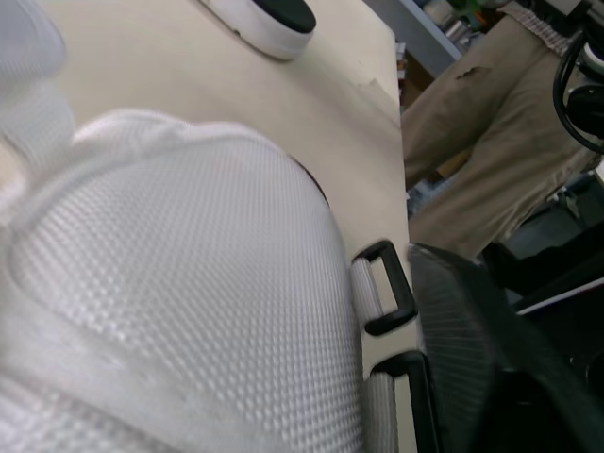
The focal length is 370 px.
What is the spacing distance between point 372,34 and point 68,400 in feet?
1.750

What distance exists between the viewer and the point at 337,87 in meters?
0.329

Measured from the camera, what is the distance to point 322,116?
11.16 inches

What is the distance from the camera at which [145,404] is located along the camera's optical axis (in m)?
0.070

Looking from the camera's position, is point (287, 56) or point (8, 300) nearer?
point (8, 300)

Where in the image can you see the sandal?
[190,283]

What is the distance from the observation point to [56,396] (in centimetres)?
6.5

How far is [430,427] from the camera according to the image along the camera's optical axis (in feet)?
0.225

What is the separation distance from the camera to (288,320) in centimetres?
7.8

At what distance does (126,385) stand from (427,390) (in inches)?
2.29

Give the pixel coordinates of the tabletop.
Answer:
(235, 84)

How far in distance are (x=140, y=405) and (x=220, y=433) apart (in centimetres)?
1.7

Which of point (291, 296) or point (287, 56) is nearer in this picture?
point (291, 296)

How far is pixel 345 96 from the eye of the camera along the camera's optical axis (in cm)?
32.9

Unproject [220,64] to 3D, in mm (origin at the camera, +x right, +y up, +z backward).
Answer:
(-53, 103, -235)

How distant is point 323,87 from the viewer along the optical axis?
0.311 meters

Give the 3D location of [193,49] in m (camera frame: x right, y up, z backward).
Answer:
(-0.068, 0.108, -0.226)

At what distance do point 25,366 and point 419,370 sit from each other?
7.5 cm
